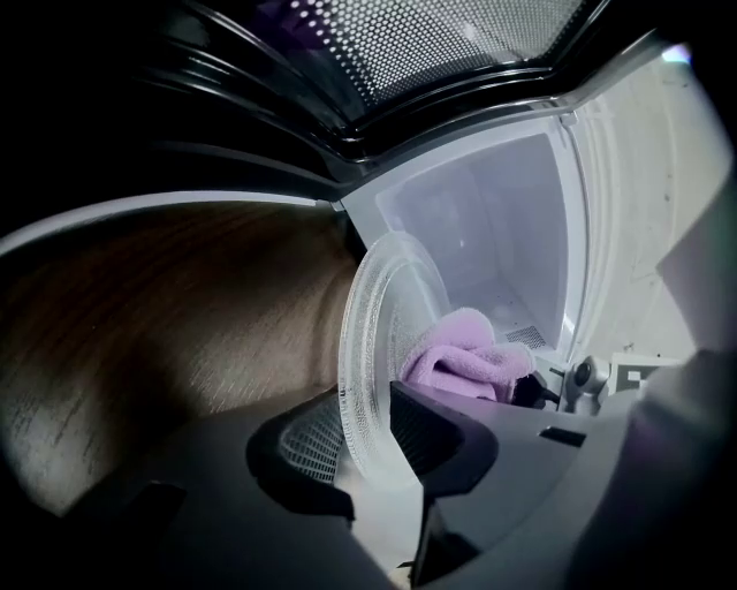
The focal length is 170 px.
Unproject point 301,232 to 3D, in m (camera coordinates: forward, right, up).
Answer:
(0.122, -0.050, 0.049)

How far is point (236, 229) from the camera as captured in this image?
0.074 meters

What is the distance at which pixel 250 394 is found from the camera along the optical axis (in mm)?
61

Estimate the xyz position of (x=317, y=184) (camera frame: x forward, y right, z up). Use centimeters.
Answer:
(9.7, -3.2, 7.1)

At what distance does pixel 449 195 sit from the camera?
13.33 inches

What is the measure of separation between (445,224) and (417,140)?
336 millimetres

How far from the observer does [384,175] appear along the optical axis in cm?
13.0

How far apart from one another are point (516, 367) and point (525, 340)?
0.200m

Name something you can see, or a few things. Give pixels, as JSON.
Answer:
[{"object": "glass plate", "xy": [375, 334]}]

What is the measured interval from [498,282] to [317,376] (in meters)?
0.451

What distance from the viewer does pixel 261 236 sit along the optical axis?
0.089 meters

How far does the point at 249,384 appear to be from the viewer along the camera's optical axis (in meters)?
0.062

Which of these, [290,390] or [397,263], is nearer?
[290,390]

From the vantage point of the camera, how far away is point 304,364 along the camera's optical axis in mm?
94

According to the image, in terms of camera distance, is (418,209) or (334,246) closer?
(334,246)

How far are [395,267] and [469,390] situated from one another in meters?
0.110

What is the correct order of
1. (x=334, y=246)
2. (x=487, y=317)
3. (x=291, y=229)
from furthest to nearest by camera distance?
(x=487, y=317)
(x=334, y=246)
(x=291, y=229)

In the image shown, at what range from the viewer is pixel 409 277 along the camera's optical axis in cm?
14.9
